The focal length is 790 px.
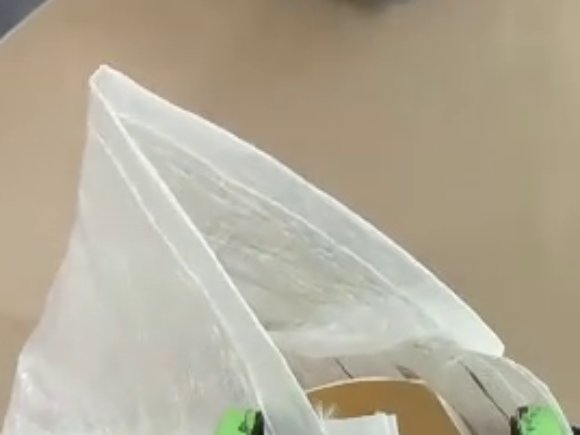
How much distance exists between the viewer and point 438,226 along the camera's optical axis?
0.50 m

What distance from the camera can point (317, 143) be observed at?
1.572 ft

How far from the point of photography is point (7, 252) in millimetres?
391

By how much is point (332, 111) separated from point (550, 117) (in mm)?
185

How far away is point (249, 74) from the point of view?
1.551 ft

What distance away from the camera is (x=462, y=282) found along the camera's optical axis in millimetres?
495

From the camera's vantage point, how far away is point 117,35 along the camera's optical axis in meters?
0.45

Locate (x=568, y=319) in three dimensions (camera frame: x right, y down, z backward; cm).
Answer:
(19.4, 7.2, -52.3)

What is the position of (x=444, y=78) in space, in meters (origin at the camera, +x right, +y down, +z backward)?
(0.106, -0.097, -0.532)

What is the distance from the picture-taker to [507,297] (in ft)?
1.66

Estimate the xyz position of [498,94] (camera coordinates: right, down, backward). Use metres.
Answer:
(0.150, -0.090, -0.549)

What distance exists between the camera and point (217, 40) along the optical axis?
471 millimetres

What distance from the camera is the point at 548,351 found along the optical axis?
1.670ft
